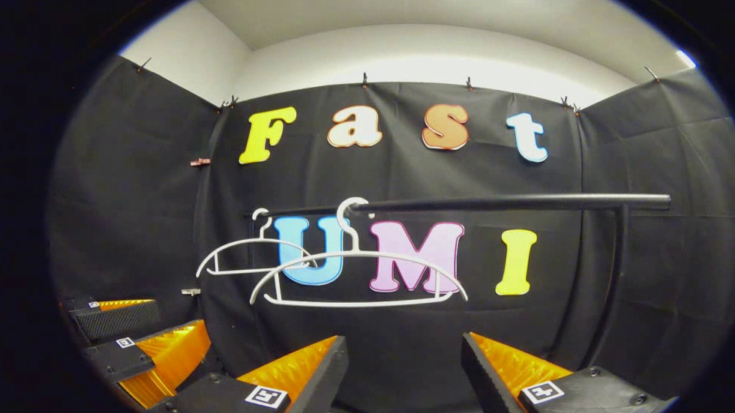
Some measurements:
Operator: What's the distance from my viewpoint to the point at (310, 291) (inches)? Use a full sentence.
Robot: From where the picture was taken, the point at (310, 291) is about 36.2 inches away.
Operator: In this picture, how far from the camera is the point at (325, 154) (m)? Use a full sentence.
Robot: In camera coordinates, the point at (325, 154) has a depth of 1.028 meters.
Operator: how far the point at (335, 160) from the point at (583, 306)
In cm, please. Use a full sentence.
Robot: The distance of the point at (335, 160) from the point at (583, 306) is about 135.7 centimeters.
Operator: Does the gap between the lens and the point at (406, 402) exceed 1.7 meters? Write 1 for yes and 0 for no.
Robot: 0
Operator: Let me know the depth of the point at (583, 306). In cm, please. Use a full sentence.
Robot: The distance from the camera to the point at (583, 306) is 64.9 centimeters.
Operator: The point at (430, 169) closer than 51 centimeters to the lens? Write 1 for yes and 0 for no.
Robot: 0
